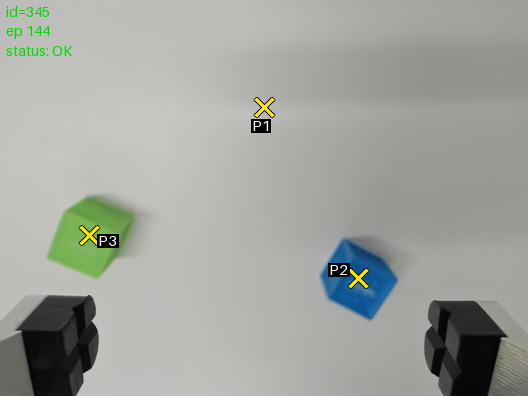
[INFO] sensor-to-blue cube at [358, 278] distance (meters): 0.425
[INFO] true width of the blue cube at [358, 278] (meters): 0.075
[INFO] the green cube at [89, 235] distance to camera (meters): 0.402
